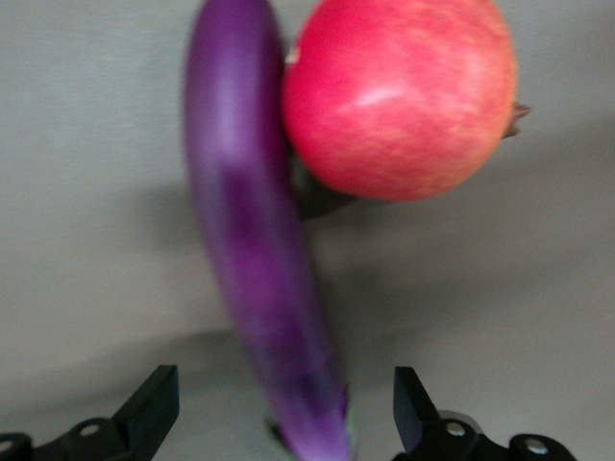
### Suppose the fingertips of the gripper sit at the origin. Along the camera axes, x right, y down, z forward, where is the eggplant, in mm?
(-15, -89, -36)

